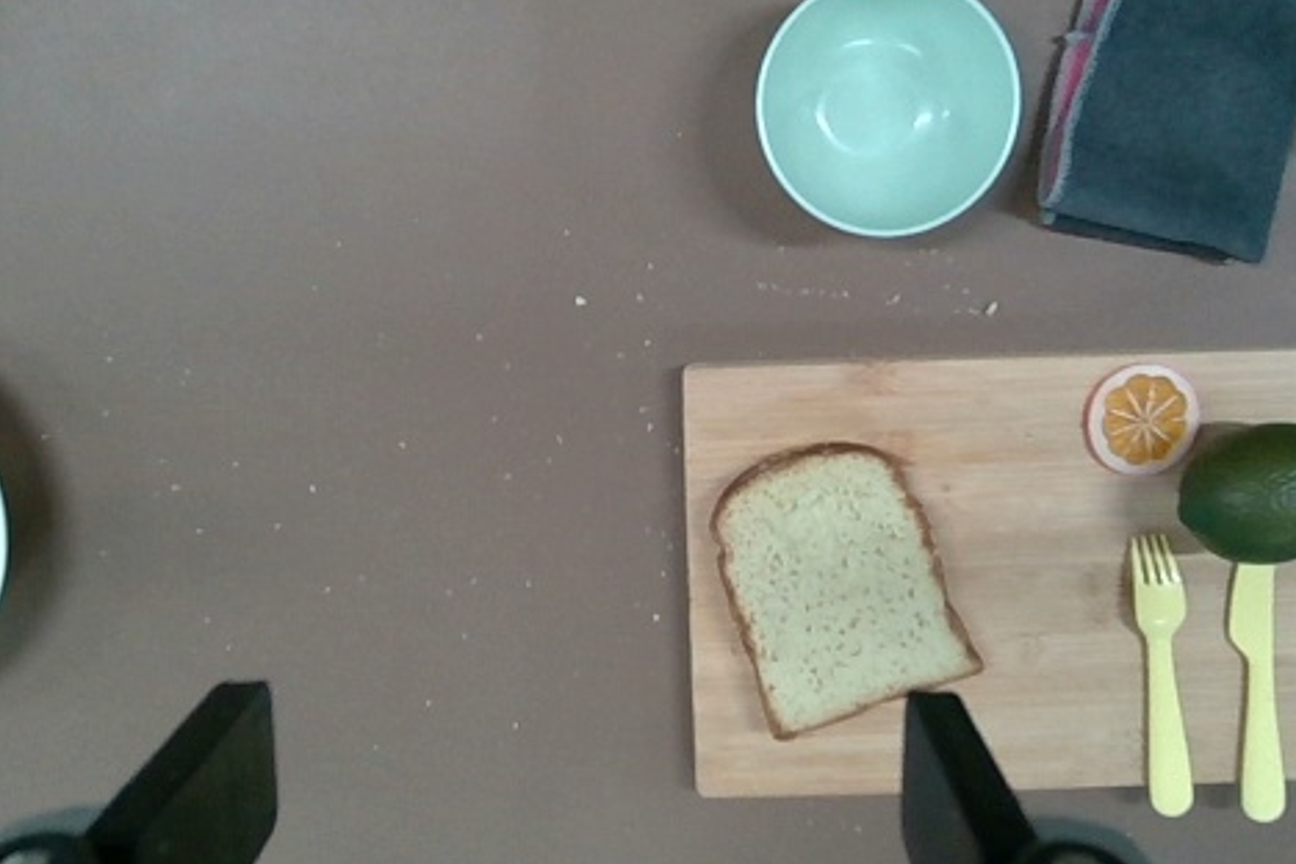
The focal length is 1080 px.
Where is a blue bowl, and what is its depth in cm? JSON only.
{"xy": [887, 101], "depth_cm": 52.5}
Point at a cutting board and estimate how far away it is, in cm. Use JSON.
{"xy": [1034, 522], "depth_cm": 55.2}
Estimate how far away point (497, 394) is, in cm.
56.2
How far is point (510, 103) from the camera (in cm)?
54.1
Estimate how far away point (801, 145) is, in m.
0.521
